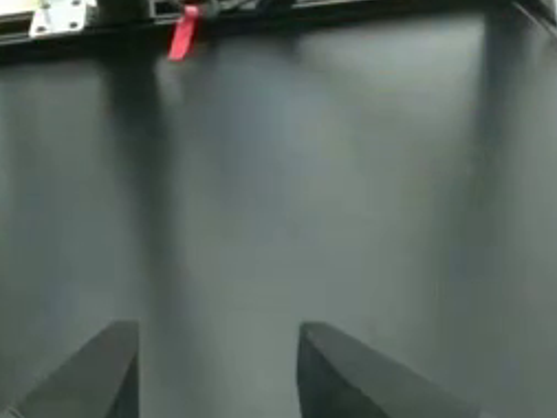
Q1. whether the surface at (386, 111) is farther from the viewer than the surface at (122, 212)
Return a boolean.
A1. true

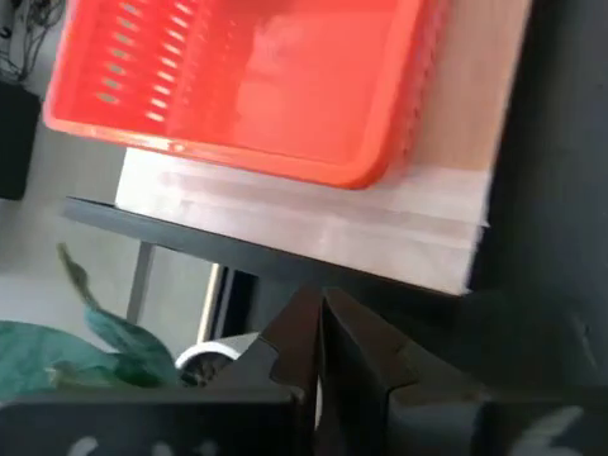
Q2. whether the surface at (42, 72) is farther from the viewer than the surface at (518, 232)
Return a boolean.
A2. true

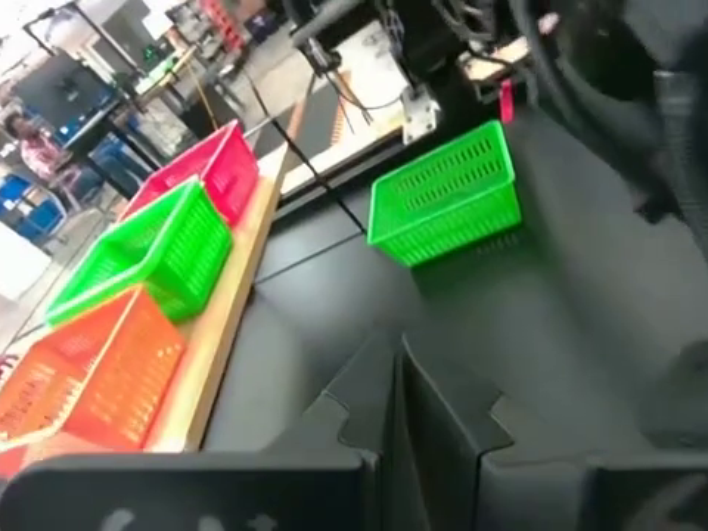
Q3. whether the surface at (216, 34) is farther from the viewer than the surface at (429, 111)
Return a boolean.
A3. true

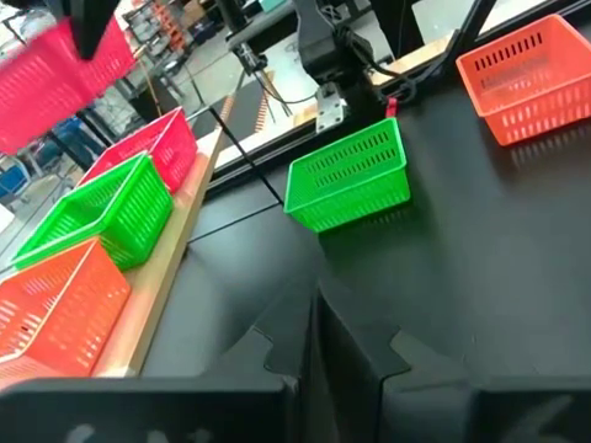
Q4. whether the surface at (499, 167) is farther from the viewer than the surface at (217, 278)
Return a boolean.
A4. false

